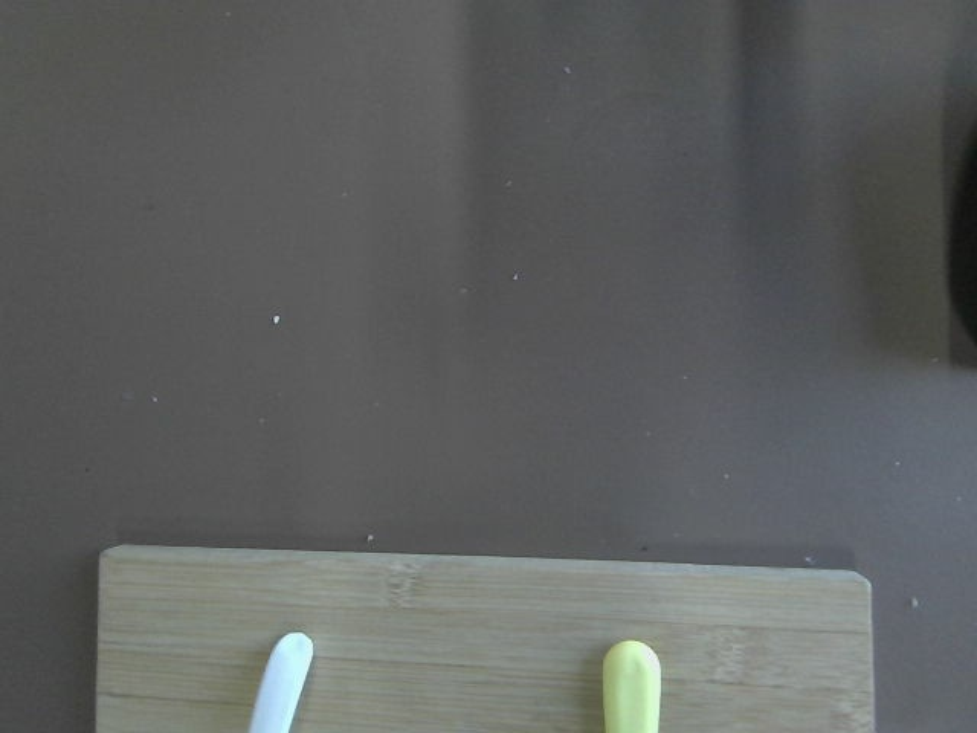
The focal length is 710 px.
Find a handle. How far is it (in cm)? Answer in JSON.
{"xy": [290, 660], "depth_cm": 29.4}
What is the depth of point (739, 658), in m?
0.28
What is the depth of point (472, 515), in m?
0.31
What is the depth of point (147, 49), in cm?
35.1
